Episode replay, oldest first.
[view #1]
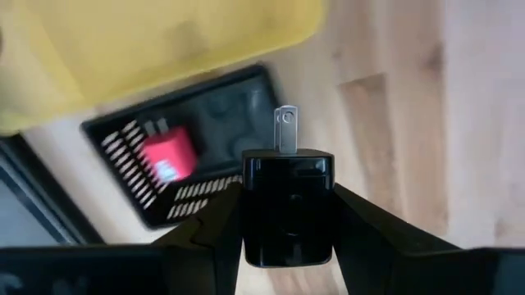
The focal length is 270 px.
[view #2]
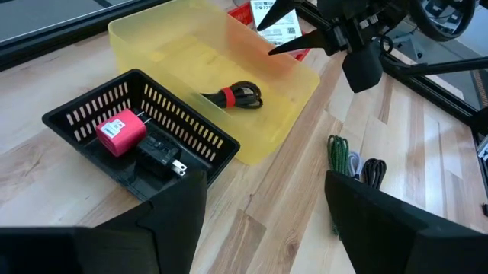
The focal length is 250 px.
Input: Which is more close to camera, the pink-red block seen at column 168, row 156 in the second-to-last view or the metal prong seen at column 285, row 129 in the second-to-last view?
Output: metal prong
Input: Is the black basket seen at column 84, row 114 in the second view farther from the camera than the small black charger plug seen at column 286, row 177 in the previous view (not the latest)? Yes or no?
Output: yes
